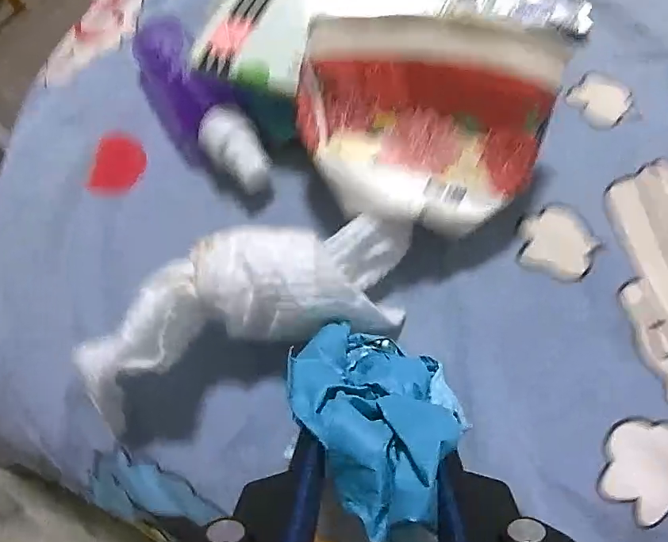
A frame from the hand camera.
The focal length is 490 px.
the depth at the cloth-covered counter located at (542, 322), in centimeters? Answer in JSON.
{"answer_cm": 15.8}

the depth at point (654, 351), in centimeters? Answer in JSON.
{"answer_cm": 14.3}

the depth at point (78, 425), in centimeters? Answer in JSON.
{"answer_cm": 18.0}

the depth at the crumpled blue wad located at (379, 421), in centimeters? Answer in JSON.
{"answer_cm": 10.9}

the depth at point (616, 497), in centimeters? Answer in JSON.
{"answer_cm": 12.8}

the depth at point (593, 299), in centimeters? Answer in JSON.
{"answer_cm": 15.6}

